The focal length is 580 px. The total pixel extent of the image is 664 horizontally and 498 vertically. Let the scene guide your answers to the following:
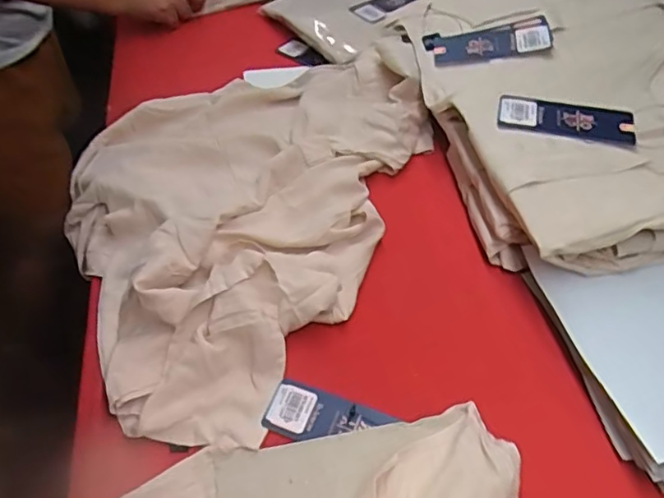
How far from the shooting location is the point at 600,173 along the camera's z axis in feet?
1.706

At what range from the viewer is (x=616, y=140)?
544 millimetres

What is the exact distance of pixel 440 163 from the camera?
64.6 cm

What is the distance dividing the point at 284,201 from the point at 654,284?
35.0cm

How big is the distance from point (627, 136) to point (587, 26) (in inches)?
6.63

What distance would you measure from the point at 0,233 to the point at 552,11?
1.302 m

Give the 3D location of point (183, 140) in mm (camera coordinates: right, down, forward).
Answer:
(-171, -126, 661)

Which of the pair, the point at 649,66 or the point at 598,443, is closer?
the point at 598,443

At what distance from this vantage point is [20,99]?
2.815 ft

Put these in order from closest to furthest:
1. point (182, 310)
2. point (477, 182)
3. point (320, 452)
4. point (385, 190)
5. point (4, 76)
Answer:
point (320, 452) → point (182, 310) → point (477, 182) → point (385, 190) → point (4, 76)

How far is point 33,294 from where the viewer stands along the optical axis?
146.3 cm

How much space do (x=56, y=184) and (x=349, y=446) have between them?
68.2 centimetres

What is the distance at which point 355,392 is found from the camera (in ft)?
1.591

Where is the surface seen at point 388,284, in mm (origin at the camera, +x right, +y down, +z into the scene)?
(52, 33, 541)

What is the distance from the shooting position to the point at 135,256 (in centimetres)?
54.3

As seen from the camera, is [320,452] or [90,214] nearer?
[320,452]

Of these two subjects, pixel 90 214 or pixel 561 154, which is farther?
pixel 90 214

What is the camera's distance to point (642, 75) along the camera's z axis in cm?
60.3

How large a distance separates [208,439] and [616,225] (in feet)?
1.212

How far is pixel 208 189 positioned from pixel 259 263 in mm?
157

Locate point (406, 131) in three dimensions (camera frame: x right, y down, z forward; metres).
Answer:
(0.082, -0.129, 0.644)

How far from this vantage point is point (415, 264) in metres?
0.551

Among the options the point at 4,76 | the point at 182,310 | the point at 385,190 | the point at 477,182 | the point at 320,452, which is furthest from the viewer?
the point at 4,76
